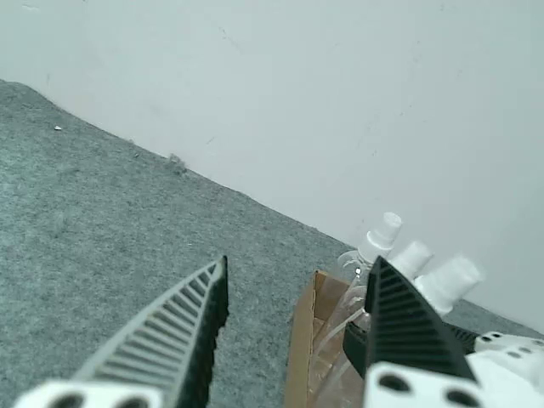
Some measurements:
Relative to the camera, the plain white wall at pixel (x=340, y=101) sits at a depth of 0.545 m.
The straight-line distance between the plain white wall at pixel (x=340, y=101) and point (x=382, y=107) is 0.058 m.
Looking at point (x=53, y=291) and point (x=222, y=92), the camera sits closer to point (x=53, y=291).
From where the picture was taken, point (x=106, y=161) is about 0.552 m away.
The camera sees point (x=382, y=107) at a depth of 0.533 m.
